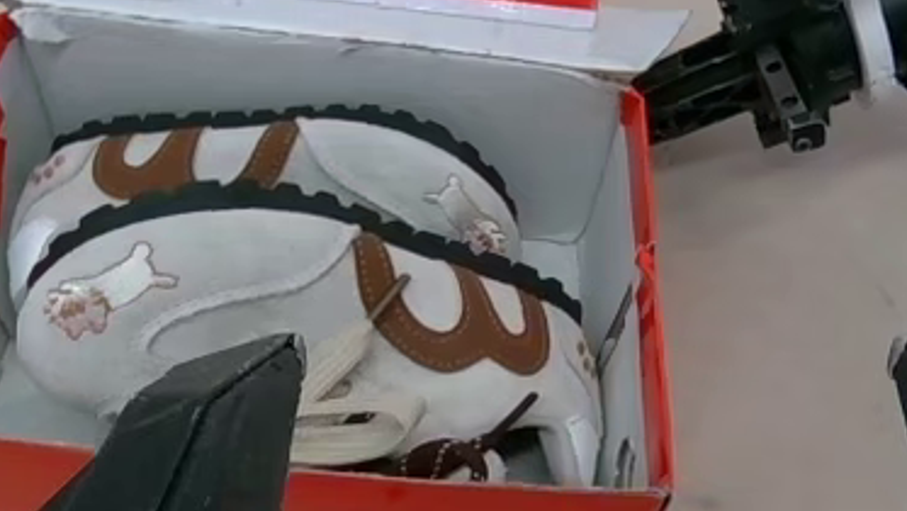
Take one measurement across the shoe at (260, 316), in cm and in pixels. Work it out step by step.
Real size ≈ 15.4 cm
Endpoints: (40, 264), (598, 397)
Size in the image = sqrt((598 - 40)^2 + (397 - 264)^2) = 574 px
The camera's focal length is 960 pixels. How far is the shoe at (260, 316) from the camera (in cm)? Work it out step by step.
Depth = focal length * real size / size in the image = 960 * 15.4 / 574 = 25.8 cm
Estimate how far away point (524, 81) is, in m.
0.309
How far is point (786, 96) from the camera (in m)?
0.348
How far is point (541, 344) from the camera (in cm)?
26.5
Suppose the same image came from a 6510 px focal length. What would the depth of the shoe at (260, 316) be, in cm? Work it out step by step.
Depth = focal length * real size / size in the image = 6510 * 15.4 / 574 = 174.7 cm
